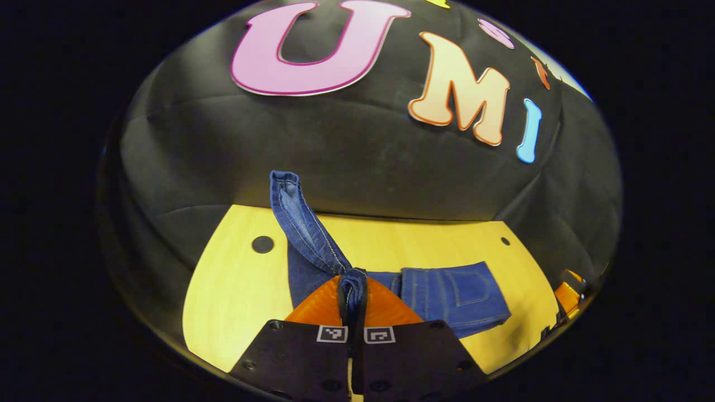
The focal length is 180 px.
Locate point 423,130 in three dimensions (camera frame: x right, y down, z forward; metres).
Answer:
(0.135, -0.170, 0.316)

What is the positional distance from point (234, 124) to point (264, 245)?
0.31m

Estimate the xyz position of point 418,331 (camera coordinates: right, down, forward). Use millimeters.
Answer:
(29, 67, 59)

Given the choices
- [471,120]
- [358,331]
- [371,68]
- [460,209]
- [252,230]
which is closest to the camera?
[358,331]

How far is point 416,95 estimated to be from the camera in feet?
0.87

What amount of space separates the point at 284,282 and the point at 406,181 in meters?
0.36

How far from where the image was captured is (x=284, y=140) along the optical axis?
30.4 cm

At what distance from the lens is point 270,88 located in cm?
22.4

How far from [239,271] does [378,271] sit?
0.30m

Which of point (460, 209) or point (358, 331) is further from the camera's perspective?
point (460, 209)

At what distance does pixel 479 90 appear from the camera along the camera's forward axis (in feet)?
0.80

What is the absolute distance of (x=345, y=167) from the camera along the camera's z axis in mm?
363

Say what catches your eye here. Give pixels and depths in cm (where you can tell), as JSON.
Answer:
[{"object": "hem", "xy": [291, 201]}, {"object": "yellow table", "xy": [234, 278], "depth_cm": 26.8}]

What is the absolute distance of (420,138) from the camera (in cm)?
32.8

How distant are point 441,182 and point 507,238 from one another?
459 millimetres

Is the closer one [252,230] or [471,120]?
[471,120]

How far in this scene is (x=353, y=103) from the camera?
270 mm

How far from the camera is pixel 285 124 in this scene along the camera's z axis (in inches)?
11.14
